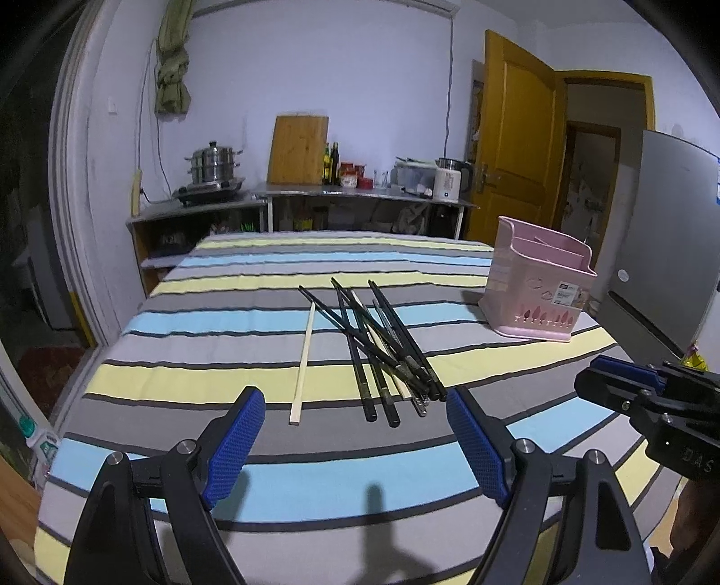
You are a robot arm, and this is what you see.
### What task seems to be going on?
Putting chopsticks into a pink holder

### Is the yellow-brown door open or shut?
Open

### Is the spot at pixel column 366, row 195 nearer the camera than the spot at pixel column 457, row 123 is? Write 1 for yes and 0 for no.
1

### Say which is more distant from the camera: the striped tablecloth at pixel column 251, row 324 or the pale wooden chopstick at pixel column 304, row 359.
The striped tablecloth

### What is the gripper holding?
The gripper isn't holding anything; its jaws are open and empty.

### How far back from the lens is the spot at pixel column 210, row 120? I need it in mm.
Approx. 1169 millimeters

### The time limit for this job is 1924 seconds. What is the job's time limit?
The time limit is 1924 seconds.

